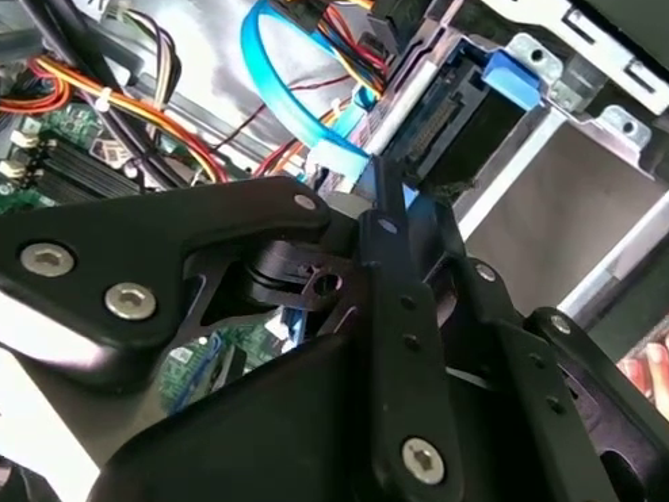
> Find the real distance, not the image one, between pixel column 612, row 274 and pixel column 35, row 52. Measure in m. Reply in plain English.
The actual distance between pixel column 612, row 274 and pixel column 35, row 52 is close to 0.27 m.
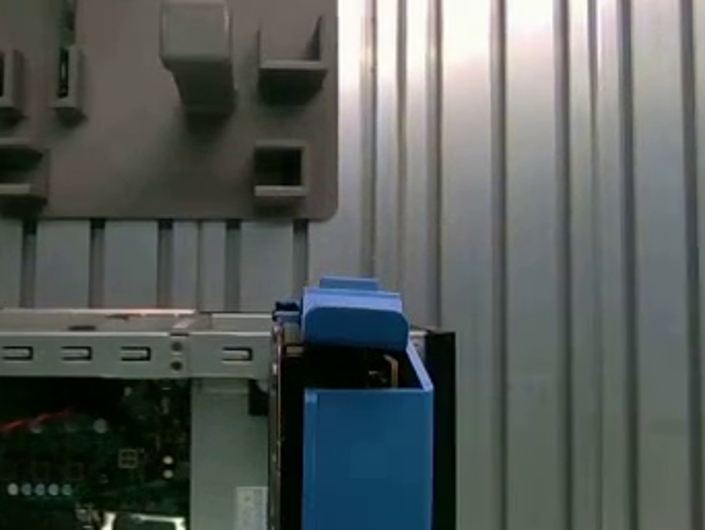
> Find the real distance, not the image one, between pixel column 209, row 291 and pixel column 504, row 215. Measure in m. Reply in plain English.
The actual distance between pixel column 209, row 291 and pixel column 504, row 215 is close to 0.18 m.
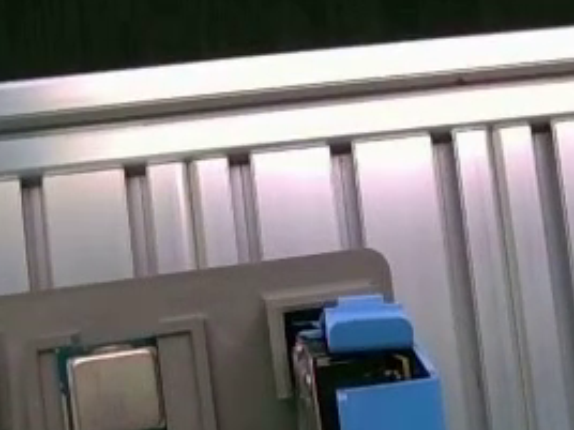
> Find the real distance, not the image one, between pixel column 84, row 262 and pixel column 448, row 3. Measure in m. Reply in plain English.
The actual distance between pixel column 84, row 262 and pixel column 448, row 3 is close to 0.94 m.
